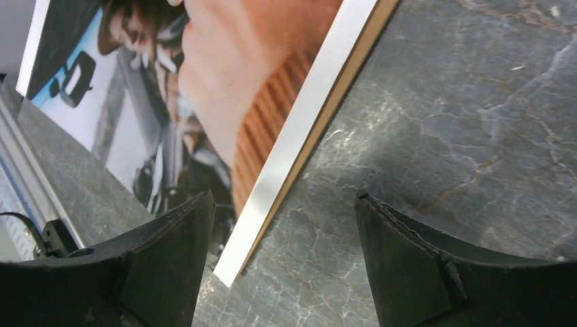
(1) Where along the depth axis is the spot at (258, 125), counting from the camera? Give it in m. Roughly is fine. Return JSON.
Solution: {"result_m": 0.17}
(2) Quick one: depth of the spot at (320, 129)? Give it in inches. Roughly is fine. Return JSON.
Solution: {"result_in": 6}
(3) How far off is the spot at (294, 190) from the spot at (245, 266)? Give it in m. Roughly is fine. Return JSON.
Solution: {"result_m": 0.07}
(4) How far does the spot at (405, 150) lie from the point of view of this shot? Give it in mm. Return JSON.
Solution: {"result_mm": 141}
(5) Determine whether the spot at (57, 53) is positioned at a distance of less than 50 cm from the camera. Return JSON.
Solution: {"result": true}
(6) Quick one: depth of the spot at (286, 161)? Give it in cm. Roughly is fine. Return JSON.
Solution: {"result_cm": 17}
